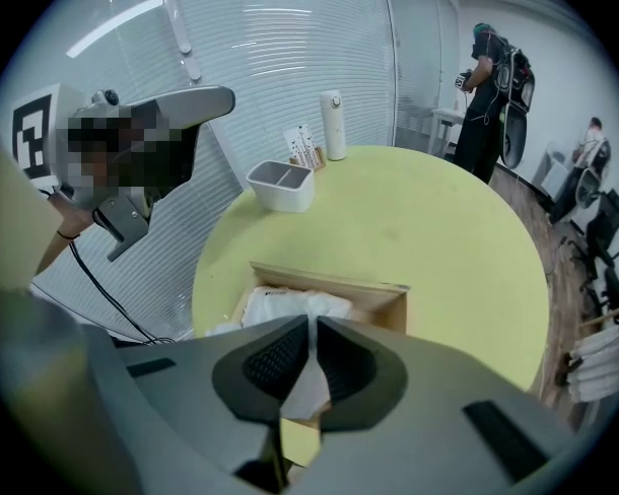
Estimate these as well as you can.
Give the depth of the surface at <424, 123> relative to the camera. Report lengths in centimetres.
96.9
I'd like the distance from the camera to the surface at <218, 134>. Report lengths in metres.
0.379
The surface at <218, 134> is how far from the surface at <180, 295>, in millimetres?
752
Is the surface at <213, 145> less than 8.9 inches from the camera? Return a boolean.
False
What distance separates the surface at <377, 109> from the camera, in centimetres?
65.3
